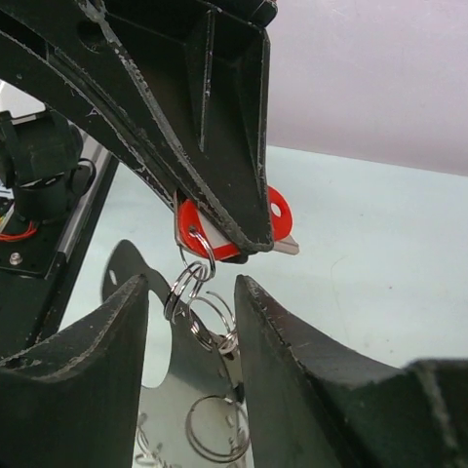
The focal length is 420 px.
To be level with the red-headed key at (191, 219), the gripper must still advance 0.008 m.
